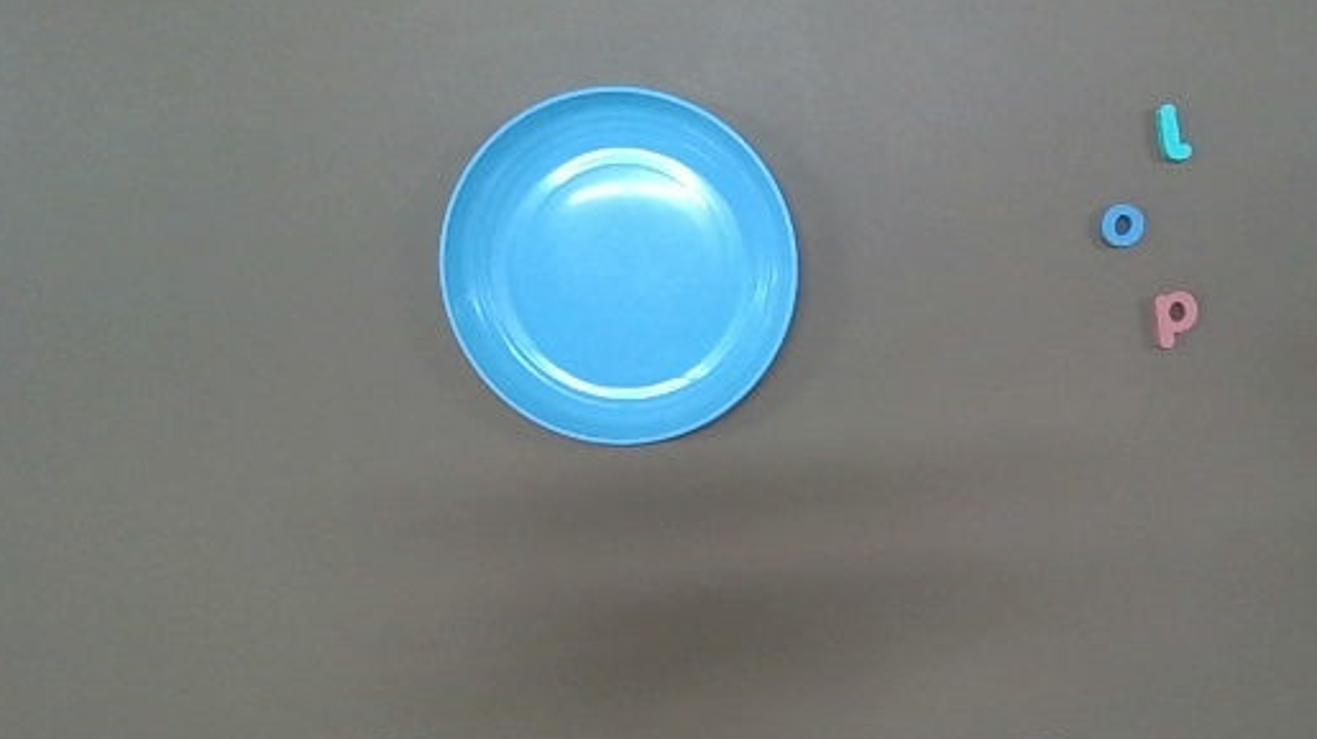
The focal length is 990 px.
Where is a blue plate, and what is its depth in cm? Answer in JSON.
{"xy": [620, 262], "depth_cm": 56.5}
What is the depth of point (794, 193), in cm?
57.0
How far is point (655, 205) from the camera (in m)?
0.56
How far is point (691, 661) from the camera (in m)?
0.61
